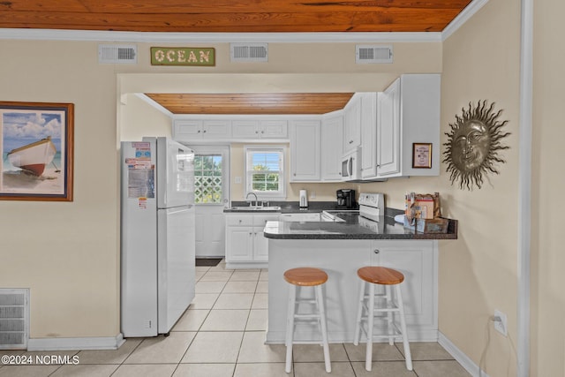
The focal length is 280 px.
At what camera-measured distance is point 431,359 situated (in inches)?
81.4

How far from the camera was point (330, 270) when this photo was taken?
88.8 inches

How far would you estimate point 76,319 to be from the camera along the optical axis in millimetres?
2229

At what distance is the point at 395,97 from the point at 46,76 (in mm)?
2849

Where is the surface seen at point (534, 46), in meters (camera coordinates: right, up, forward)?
(1.32, 0.75, 1.45)

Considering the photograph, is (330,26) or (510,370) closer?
(510,370)

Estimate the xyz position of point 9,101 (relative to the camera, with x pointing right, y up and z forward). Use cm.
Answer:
(-216, 69, 219)

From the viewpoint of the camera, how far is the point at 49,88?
87.1 inches

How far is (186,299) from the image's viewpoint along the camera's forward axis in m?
2.83

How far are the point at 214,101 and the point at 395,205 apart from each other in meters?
2.68

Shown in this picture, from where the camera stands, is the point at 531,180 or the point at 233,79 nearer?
the point at 531,180

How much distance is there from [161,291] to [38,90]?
1.91m

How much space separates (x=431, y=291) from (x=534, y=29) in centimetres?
190

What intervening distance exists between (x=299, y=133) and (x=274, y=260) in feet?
8.85

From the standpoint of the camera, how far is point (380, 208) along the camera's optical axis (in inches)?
134

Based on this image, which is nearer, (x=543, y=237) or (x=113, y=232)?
(x=543, y=237)

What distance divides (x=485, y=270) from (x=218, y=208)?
13.1 ft

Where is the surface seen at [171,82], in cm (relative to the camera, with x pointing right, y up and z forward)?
(-96, 92, 239)

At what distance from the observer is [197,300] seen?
3135mm

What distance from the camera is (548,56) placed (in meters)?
1.38

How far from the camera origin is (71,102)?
7.31 feet
